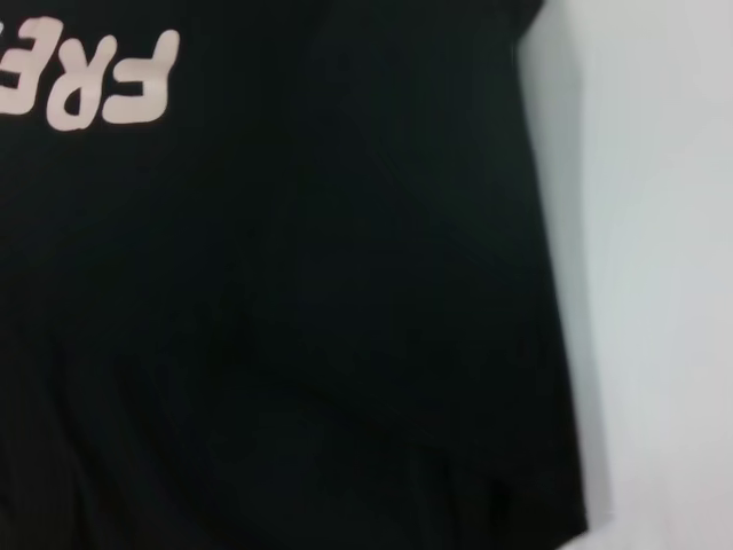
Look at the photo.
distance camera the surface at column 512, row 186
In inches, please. 9.9 in
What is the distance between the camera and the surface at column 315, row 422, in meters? 0.258 m
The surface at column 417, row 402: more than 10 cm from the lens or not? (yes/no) Yes
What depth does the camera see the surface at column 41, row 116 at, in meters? 0.344 m
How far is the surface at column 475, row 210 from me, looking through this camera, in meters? 0.253 m
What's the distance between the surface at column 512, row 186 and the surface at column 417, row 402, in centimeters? 8.5 cm
